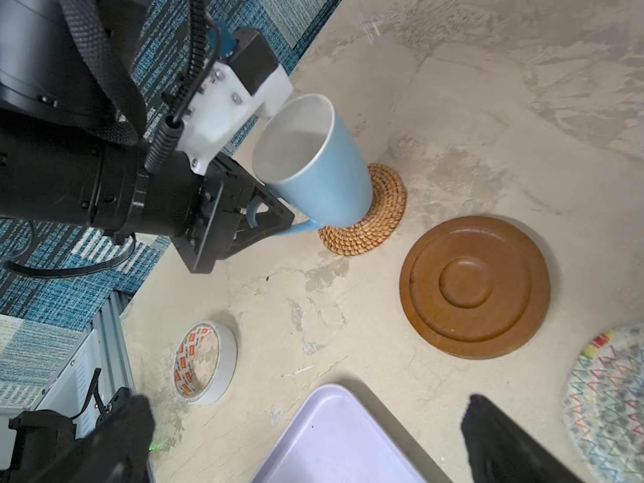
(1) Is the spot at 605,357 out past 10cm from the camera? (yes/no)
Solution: yes
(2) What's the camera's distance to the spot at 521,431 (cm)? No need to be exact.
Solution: 8cm
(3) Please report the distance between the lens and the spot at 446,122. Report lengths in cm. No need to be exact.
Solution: 35cm
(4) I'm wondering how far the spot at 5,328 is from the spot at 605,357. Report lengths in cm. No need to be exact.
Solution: 82cm
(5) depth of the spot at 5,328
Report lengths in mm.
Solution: 550mm
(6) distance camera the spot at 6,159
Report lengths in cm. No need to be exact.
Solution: 14cm
